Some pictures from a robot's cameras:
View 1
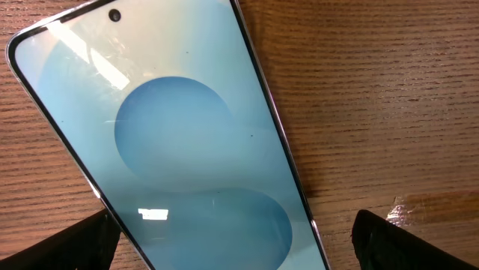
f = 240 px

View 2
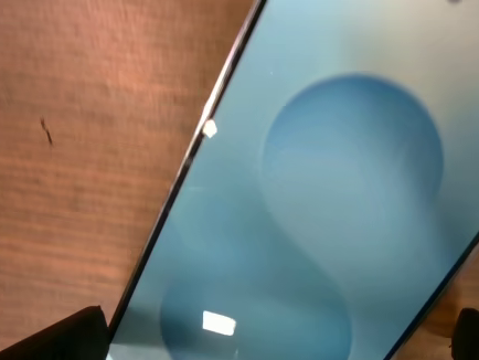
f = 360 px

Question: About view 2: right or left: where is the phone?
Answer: Right

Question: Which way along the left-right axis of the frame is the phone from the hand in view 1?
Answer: Left

